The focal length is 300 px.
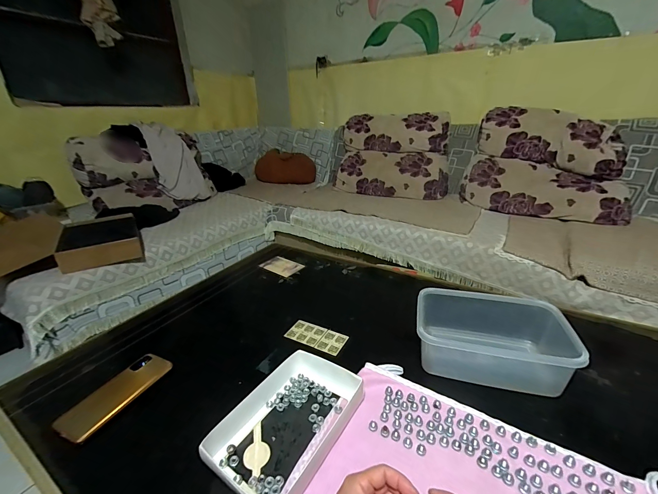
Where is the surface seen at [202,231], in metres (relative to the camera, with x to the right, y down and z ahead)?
(-0.552, -0.067, 1.292)

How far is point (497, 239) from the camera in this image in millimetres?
1159

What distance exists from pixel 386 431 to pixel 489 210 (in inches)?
53.57

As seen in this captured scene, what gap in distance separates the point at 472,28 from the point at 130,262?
2.080 meters

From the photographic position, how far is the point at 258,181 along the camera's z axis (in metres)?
2.022

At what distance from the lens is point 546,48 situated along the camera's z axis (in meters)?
1.595

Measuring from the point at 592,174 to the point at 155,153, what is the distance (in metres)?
1.949

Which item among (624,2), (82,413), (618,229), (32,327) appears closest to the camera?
(82,413)

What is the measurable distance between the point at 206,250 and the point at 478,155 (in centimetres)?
149.4

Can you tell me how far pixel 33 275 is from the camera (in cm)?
83.5

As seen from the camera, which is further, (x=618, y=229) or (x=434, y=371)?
(x=618, y=229)

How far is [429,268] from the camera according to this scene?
126.8 cm

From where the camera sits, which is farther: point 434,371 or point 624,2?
point 624,2

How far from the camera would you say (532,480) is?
1.165 feet

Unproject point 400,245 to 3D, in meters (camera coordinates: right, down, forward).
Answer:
(0.320, -0.007, 1.316)

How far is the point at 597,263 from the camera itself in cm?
100.1

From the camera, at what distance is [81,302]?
891mm

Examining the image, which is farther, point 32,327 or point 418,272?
point 418,272

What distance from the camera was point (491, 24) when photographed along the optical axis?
1637 millimetres

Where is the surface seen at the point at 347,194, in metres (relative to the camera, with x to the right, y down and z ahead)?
(0.112, -0.318, 1.767)

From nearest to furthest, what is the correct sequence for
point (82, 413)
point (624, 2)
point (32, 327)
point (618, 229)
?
point (82, 413) → point (32, 327) → point (618, 229) → point (624, 2)

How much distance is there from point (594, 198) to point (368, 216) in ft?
3.242

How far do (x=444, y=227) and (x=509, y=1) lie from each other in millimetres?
1334
